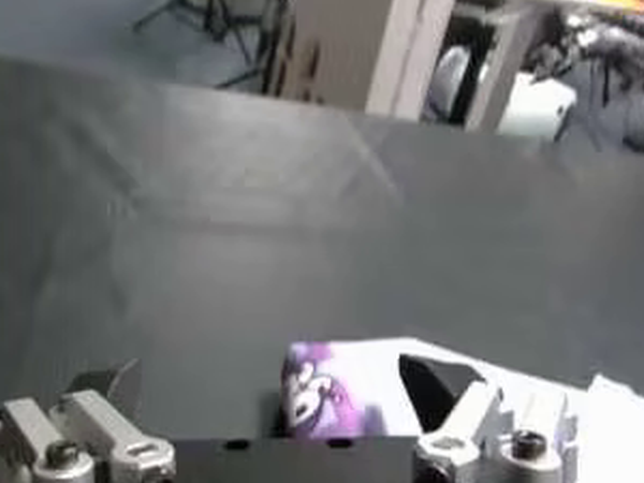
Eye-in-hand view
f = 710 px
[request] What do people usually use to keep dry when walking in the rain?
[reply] An umbrella or a raincoat
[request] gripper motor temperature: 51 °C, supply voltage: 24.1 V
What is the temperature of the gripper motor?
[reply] The gripper motor is at 51 °C.
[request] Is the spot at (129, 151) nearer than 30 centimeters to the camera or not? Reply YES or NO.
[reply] NO
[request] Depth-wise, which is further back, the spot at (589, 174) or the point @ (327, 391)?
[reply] The spot at (589, 174)
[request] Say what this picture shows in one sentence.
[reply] A robot gripper is over a dark table, near a white item with a purple cartoon-like print, with a cluttered room behind.
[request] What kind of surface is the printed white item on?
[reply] A dark grey tabletop
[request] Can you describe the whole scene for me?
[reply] The two sides of a metal gripper show at the bottom of the view, above a mostly bare dark grey table. A white item with a purple cartoon-like print lies near the right side of the gripper. Beyond the table there are black stand-like legs, a brown panel and some blurry equipment on a grey floor.
